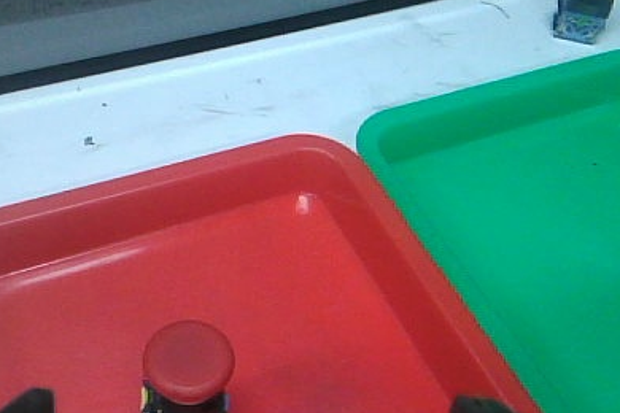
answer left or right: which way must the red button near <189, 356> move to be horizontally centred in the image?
right
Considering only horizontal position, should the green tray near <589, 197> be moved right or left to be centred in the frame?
left
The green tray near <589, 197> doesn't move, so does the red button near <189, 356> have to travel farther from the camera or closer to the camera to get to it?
farther
